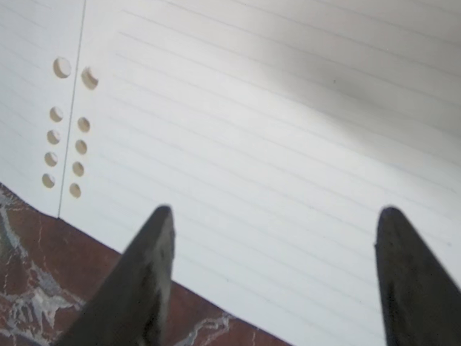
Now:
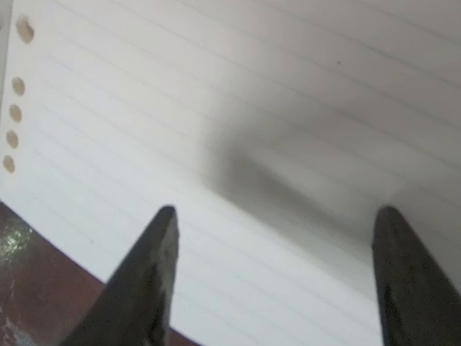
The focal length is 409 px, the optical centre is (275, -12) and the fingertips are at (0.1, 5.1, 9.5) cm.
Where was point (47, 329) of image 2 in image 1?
[70, 273]
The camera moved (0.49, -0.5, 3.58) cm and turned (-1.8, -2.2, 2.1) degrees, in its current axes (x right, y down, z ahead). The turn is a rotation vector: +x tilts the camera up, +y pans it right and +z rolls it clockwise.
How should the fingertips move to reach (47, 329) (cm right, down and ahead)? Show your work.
Same point in image 1: (70, 273)
Lens distortion: small
Without the rotation = (70, 273) rotated by (1.8, 2.2, -2.1) degrees = (103, 256)
Disparity in y = 256 − 329 = -73 px
Pixels from centre = 256 − (-12) = 268 px
Depth = (focal length × move down − pixels from centre × move ahead) / disparity = (409 × (-0.5) − 268 × 3.58) / (-73) = (-204.5 − 959.44) / (-73) = -1163.94 / (-73) = 15.9 cm
Right of the camera ≈ -8.9 cm
Down from the camera ≈ 12.4 cm
Offset = (right, down, depth) − fingertips = (-8.9, 12.4, 15.9) − (0.1, 5.1, 9.5) = (-9.0, 7.3, 6.4) cm
Between the fingers? no
